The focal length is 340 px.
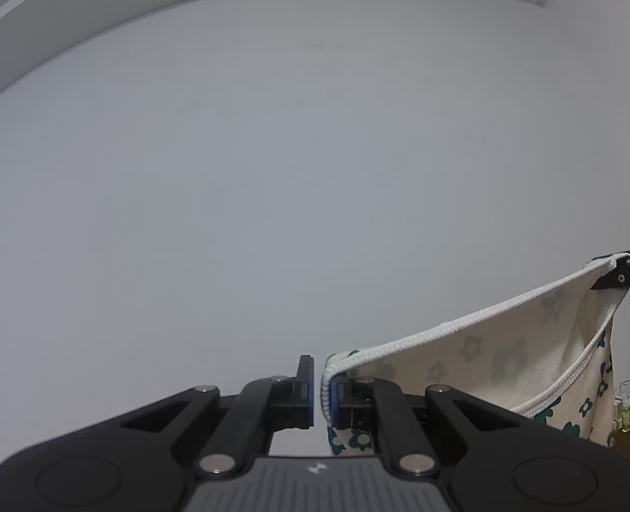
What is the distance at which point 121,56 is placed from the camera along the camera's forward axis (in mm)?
780

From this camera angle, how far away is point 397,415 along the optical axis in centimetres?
7.8

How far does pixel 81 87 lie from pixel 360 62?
827 millimetres

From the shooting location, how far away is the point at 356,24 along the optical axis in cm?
82.6

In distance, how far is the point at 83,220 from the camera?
0.714m

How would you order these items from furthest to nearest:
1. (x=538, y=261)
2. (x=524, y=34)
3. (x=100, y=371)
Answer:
(x=524, y=34), (x=538, y=261), (x=100, y=371)

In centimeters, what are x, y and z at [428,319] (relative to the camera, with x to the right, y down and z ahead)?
(25.8, 14.2, 73.6)

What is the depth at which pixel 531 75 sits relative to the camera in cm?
83.8

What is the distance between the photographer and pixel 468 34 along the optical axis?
33.25 inches

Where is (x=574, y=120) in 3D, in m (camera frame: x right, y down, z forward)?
(0.864, -0.481, 0.828)

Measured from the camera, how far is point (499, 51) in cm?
84.2

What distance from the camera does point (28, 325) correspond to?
0.660m

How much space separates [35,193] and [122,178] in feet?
1.056

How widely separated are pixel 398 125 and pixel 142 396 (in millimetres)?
890

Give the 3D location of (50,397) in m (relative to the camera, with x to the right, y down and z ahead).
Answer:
(-0.705, 0.354, 0.635)

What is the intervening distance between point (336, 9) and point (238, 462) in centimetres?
110.8

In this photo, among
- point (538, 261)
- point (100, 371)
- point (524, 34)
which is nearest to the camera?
point (100, 371)

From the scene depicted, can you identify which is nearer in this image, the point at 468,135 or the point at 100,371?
the point at 100,371

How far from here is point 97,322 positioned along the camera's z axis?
26.77 inches

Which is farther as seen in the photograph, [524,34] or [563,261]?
[524,34]

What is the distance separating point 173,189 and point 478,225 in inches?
28.92

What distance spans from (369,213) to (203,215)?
372mm
